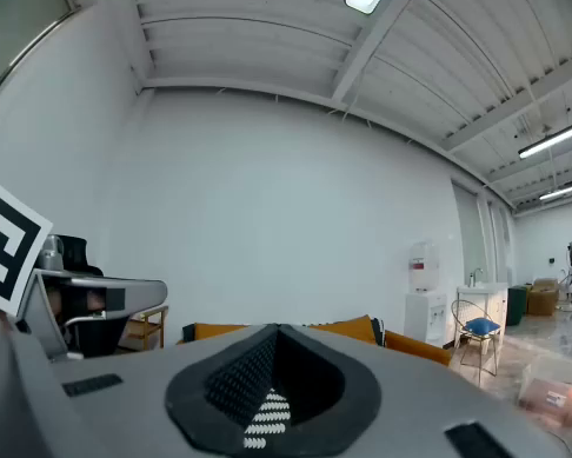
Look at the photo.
### Tell me the distance from the viewpoint to the spot at pixel (366, 178).
1.66 m

### Work out how far the spot at pixel (344, 113) is from the camera's viewpoint.
1.76 m

### Please tell me the depth of the spot at pixel (237, 88) as seen from the camera.
1.53 m

### From this vantage point, how far off is the spot at pixel (310, 80)?
1.50 m

### If I'm looking through this camera, how far away is the spot at pixel (380, 249)?
1.53 m

### I'm trying to figure out if the spot at pixel (431, 333) or the spot at pixel (408, 272) is closer to the camera. Which?
the spot at pixel (431, 333)

